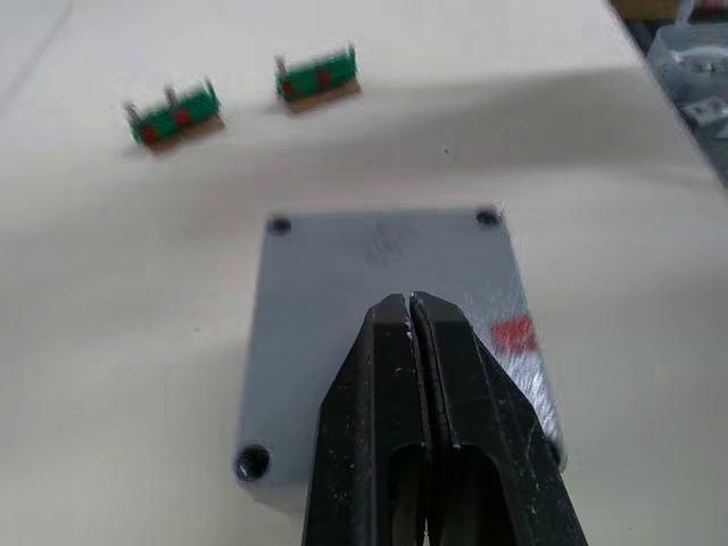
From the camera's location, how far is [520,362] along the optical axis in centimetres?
9.8

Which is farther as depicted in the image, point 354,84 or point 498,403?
point 354,84

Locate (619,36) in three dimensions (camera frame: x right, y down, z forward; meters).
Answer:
(0.160, -0.147, 0.277)

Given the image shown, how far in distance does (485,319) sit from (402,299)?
21mm

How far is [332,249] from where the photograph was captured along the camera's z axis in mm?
124

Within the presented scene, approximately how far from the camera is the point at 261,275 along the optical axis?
0.12m

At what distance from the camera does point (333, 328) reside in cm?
10.9

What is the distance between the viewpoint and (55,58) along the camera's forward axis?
0.983 feet

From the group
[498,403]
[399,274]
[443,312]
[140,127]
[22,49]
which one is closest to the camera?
[498,403]

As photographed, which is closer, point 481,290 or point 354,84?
point 481,290

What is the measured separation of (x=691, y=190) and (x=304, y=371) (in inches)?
8.11

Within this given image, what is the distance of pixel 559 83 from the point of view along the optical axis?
0.25 meters

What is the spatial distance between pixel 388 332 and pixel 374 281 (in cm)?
3.4

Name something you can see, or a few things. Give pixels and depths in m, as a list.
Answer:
- lid (387, 256): 0.121 m

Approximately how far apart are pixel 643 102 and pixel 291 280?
0.766 feet

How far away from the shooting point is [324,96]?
0.26 meters

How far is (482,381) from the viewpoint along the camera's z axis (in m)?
0.07

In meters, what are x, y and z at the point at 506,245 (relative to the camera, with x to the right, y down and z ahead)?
(0.039, -0.007, 0.122)
